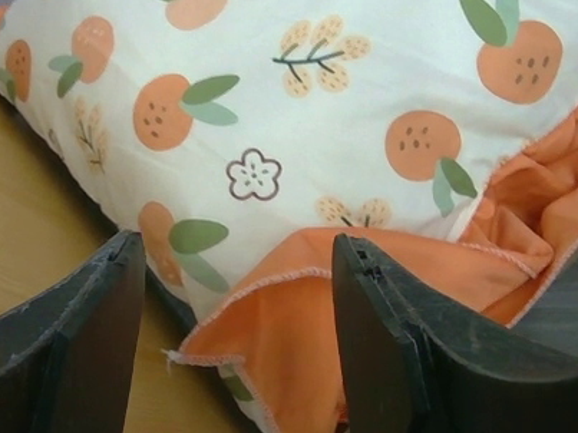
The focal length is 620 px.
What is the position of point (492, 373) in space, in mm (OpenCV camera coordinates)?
(20, 15, 63)

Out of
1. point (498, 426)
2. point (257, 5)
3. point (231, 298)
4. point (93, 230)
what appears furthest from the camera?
point (93, 230)

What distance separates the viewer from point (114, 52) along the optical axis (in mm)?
303

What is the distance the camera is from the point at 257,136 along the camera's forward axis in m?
0.265

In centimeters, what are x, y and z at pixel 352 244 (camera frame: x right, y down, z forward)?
(1.4, 0.6, 13.8)

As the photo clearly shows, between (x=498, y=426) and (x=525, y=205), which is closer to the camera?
(x=498, y=426)

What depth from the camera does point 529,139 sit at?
0.279 metres

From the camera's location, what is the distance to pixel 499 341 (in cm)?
8.4

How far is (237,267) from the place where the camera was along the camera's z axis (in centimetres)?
26.2

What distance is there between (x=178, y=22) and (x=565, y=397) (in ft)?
0.913

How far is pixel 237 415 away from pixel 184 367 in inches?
1.50

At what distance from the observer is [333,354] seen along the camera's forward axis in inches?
10.03

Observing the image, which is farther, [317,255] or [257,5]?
[257,5]

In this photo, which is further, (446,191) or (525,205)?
(525,205)

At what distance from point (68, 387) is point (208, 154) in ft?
0.639

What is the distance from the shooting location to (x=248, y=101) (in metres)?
0.271

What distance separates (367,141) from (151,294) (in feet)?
0.484

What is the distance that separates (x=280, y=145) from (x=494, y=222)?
4.06 inches

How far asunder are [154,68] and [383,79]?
0.360 ft

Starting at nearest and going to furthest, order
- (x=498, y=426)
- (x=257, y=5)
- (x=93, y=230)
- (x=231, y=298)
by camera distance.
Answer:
(x=498, y=426) < (x=231, y=298) < (x=257, y=5) < (x=93, y=230)

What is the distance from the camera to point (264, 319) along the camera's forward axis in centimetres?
26.0

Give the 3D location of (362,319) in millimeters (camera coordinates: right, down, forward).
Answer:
(13, 19, 117)

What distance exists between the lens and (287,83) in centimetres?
26.8
